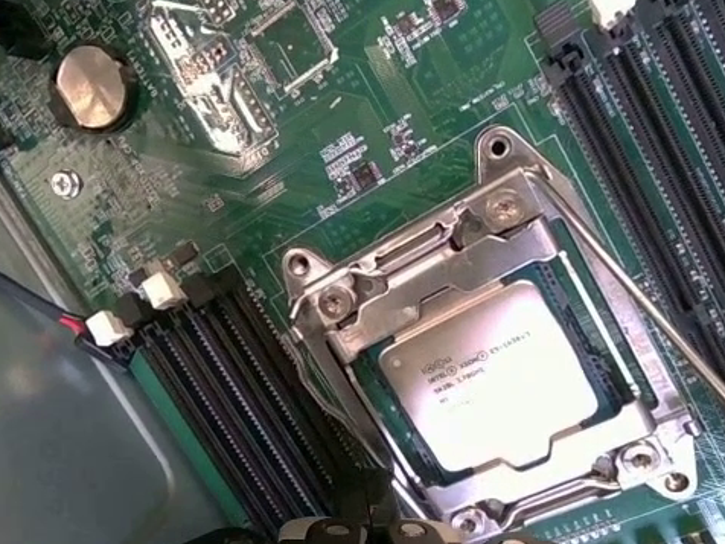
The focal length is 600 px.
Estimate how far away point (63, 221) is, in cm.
17.2
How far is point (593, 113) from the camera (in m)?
0.130
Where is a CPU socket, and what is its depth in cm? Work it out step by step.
Pixel: (472, 343)
Edges: (356, 434), (625, 294)
Apparent size = sqrt((625 - 356)^2 + (434 - 294)^2) = 303 px
True size ≈ 7.6 cm
Depth = focal length * true size / apparent size = 600 * 7.6 / 303 = 15.0 cm
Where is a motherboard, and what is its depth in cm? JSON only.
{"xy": [309, 157], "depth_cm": 15.1}
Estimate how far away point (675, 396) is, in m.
0.144
